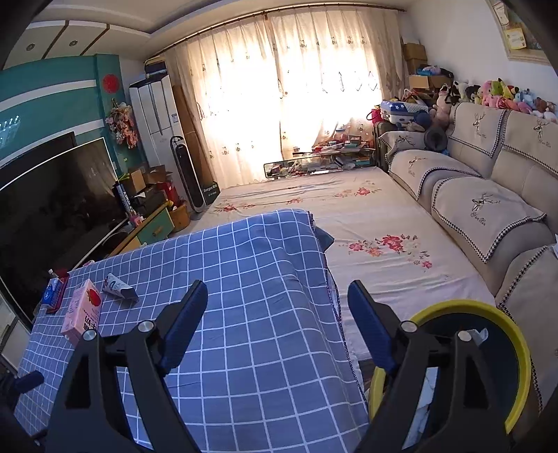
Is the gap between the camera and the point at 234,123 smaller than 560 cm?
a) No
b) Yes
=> b
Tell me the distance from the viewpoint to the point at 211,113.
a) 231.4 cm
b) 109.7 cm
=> a
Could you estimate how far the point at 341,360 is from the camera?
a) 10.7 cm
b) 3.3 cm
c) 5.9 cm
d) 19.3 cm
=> d
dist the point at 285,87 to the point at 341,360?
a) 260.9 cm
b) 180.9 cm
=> a
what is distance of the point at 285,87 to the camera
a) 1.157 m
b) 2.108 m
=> b
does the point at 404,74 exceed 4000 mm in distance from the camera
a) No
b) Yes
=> a
